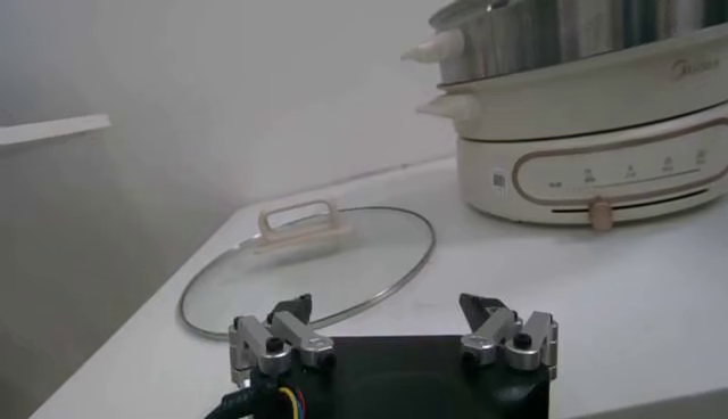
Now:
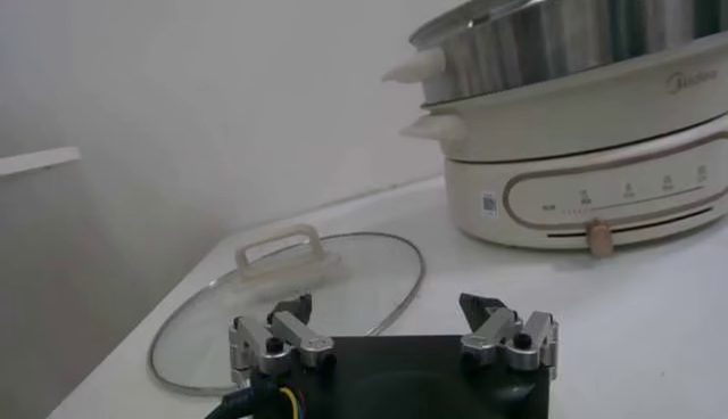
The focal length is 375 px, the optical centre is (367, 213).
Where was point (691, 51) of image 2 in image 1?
[698, 39]
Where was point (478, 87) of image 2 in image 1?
[493, 68]
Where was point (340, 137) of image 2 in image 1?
[357, 114]
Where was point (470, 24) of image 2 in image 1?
[489, 8]
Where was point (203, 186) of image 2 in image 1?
[223, 158]
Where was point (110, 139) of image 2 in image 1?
[136, 109]
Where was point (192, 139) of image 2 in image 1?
[214, 112]
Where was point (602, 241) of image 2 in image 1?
[603, 218]
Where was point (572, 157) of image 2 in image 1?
[579, 138]
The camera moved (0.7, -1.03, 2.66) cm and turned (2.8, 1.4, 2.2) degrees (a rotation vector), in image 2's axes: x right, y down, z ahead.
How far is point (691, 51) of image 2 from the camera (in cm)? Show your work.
Same point in image 1: (698, 39)
Lens distortion: small
With the camera's turn undone = (698, 39) rotated by (-2.8, -1.4, -2.2) degrees = (669, 52)
Shift in x = 669 - 691 = -22 px
Pixels from centre = 669 - 367 = 302 px
Depth = (focal length * move right - pixels from centre * move ahead) / shift = (375 * 0.7 - 302 * 2.66) / (-22) = (262.5 - 803.32) / (-22) = -540.82 / (-22) = 24.6 cm
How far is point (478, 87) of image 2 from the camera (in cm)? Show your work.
Same point in image 1: (493, 68)
Lens distortion: small
With the camera's turn undone = (493, 68) rotated by (-2.8, -1.4, -2.2) degrees = (476, 85)
Shift in x = 476 - 478 = -2 px, too small to triangulate
Estimated depth ≈ 31.4 cm
